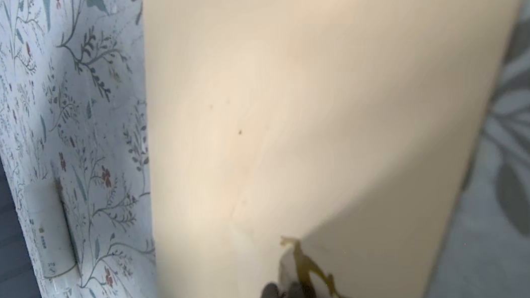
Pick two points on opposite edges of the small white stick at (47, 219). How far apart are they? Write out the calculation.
True span: about 8.1 cm
Edge pixels: (38, 181), (60, 275)
Span in the image = sqrt((60 - 38)^2 + (275 - 181)^2) = 97 px
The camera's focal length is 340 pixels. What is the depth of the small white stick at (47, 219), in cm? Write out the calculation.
Depth = focal length * true span / span in the image = 340 * 8.1 / 97 = 28.4 cm
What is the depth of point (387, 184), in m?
0.07
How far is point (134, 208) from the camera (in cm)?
17.6
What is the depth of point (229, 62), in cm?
9.3
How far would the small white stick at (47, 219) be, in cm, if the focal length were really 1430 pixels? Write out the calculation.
Depth = focal length * true span / span in the image = 1430 * 8.1 / 97 = 119.4 cm
